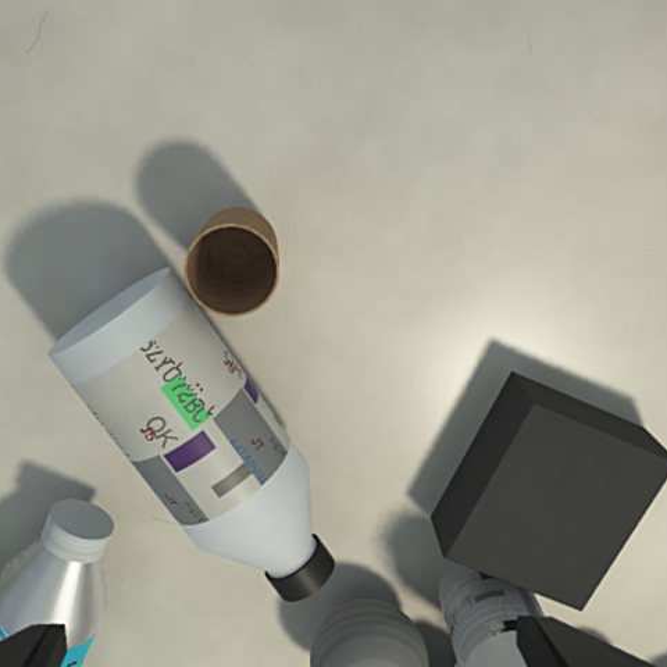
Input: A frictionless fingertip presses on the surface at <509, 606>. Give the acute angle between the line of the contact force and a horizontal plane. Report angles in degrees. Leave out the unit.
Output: 0
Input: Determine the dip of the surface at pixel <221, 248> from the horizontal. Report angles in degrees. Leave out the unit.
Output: 0
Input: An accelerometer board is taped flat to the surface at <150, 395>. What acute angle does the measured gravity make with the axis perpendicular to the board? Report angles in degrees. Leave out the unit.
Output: 7
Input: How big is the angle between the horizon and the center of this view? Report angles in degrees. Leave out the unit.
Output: 72
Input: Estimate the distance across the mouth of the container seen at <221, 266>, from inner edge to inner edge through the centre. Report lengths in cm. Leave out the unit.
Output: 3.5
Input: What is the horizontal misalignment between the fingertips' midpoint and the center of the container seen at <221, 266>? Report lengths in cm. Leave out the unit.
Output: 2.4
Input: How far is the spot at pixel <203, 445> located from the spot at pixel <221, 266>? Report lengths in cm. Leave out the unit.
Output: 8.3
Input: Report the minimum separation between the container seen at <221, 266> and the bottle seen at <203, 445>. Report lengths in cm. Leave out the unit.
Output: 0.6
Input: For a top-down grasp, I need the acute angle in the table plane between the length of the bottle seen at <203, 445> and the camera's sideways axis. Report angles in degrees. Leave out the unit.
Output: 58
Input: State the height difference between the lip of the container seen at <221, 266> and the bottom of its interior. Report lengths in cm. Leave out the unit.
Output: 4.4
